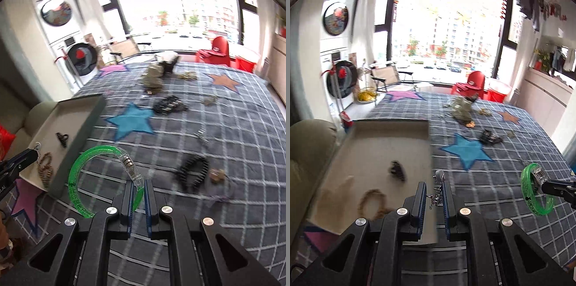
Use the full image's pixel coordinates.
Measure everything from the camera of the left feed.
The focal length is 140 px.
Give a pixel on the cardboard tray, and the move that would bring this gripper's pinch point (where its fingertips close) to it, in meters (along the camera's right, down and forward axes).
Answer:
(88, 123), offset (-0.125, -0.091, 0.178)

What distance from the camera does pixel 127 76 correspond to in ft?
1.580

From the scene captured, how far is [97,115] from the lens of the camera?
33.7cm

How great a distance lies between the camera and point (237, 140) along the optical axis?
0.742 feet

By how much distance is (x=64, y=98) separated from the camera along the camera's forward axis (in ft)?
3.676

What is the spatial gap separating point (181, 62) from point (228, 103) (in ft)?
1.052

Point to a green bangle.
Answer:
[88,183]

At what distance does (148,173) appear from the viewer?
0.224m

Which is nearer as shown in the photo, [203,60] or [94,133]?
[94,133]

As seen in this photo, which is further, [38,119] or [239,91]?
[38,119]

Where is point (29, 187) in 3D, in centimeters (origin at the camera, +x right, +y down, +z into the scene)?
(-29.9, 11.3, 24.9)

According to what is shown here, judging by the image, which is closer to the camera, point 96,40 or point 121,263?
point 121,263

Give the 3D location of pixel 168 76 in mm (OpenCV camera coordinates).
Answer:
(90, -228, 419)

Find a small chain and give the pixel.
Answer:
(38, 148)

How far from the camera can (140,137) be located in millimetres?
275

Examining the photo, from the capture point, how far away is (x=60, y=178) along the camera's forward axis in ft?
0.739

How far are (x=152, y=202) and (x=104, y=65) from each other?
7.757 feet

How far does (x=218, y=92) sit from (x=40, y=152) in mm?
548

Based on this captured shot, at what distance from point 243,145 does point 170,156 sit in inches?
6.11

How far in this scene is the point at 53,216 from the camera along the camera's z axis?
0.195 m
